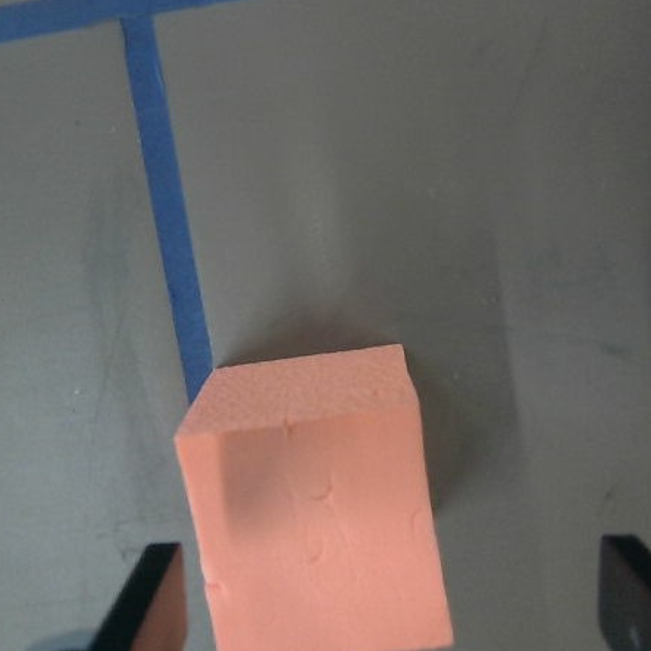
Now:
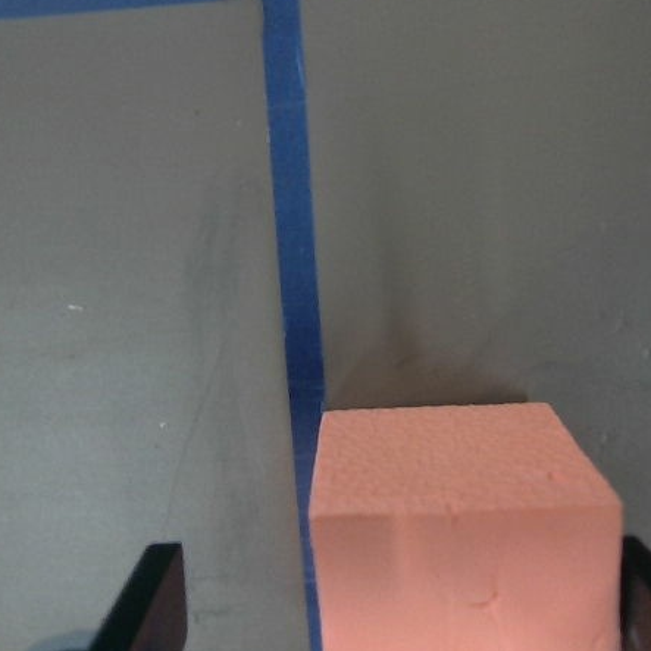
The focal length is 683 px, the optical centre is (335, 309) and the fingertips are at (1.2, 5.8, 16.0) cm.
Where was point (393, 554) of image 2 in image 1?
[244, 464]
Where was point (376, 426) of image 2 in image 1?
[253, 374]
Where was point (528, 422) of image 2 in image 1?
[377, 358]
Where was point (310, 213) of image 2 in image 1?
[182, 201]
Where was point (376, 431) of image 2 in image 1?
[252, 377]
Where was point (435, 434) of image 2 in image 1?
[299, 374]
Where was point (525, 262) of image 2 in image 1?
[369, 229]
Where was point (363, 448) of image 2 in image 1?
[235, 390]
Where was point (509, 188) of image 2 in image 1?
[348, 166]
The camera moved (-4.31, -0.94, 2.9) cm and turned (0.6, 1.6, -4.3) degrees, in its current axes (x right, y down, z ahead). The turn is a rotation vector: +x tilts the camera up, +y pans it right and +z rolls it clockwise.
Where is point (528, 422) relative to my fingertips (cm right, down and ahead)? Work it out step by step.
Same point in image 1: (377, 358)
Lens distortion: small
Without the rotation = (377, 358) rotated by (-0.6, -1.6, 4.3) degrees = (354, 367)
Disparity in x = 354 − 528 = -174 px
Pixels from centre = 354 − 335 = 19 px
Depth = (focal length × move right − pixels from centre × move ahead) / disparity = (683 × (-4.31) − 19 × 2.9) / (-174) = (-2943.73 − 55.1) / (-174) = -2998.83 / (-174) = 17.2 cm
Right of the camera = (x − centre x) × depth / focal length = (528 − 335) × 17.2 / 683 = 4.9 cm
Down from the camera = (y − centre y) × depth / focal length = (422 − 309) × 17.2 / 683 = 2.8 cm
From the fingertips = (right, down, depth) − fingertips = (4.9, 2.8, 17.2) − (1.2, 5.8, 16.0) = (3.7, -3.0, 1.2) cm
Is that point where the fingertips would close? no
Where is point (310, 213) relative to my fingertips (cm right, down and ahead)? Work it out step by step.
Same point in image 1: (182, 201)
Lens distortion: small
Without the rotation = (182, 201) rotated by (-0.6, -1.6, 4.3) degrees = (170, 196)
Disparity in x = 170 − 310 = -140 px
Pixels from centre = 170 − 335 = -165 px
Depth = (focal length × move right − pixels from centre × move ahead) / disparity = (683 × (-4.31) − (-165) × 2.9) / (-140) = (-2943.73 − (-478.5)) / (-140) = -2465.23 / (-140) = 17.6 cm
Right of the camera = (x − centre x) × depth / focal length = (310 − 335) × 17.6 / 683 = -0.6 cm
Down from the camera = (y − centre y) × depth / focal length = (213 − 309) × 17.6 / 683 = -2.5 cm
From the fingertips = (right, down, depth) − fingertips = (-0.6, -2.5, 17.6) − (1.2, 5.8, 16.0) = (-1.8, -8.3, 1.6) cm
Is that point where the fingertips would close? no
